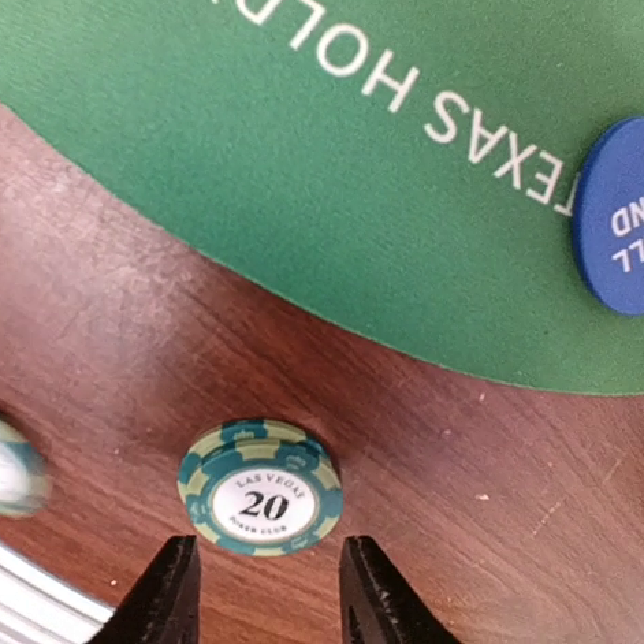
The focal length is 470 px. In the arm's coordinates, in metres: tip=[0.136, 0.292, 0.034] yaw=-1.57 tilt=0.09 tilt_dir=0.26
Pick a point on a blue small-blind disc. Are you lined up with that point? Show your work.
Blue small-blind disc: pixel (633, 203)
Spot straight below the gripper: (271, 513)
Error right in the picture: about 0.084 m
Error up in the picture: about 0.077 m
Picture right, in the arm's axes = (cos(yaw), sin(yaw)) = (cos(-1.57), sin(-1.57)) = (0.001, -1.000)
Picture up, in the arm's axes = (-sin(yaw), cos(yaw)) = (1.000, 0.001)
Move = error right * picture right + error up * picture up = 0.084 * (0.001, -1.000) + 0.077 * (1.000, 0.001) = (0.077, -0.084) m
Target = tip + move = (0.136, 0.292) + (0.077, -0.084) = (0.213, 0.208) m
Length of the move = sqrt(0.077^2 + (-0.084)^2) = 0.114 m
Lined up (within 0.02 m)? 0.114 >= 0.02, so no
